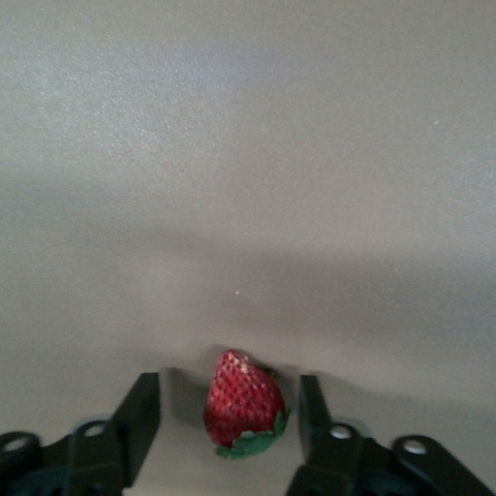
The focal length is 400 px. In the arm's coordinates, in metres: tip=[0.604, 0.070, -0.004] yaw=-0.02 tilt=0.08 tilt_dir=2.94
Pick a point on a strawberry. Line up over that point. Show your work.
Strawberry: at (247, 415)
Where the gripper would land: (231, 395)
Error right in the image ~ 0.008 m
Error up in the image ~ 0.003 m
Image right, in the arm's axes = (cos(yaw), sin(yaw)) = (cos(-0.02), sin(-0.02)) = (1.000, -0.020)
Image up, in the arm's axes = (-sin(yaw), cos(yaw)) = (0.020, 1.000)
Move = error right * image right + error up * image up = 0.008 * (1.000, -0.020) + 0.003 * (0.020, 1.000) = (0.008, 0.003) m
New position = tip + move = (0.604, 0.070) + (0.008, 0.003) = (0.612, 0.073) m
Length of the move = sqrt(0.008**2 + 0.003**2) = 0.009 m
Lined up already (within 0.02 m)? 0.009 < 0.02, so yes
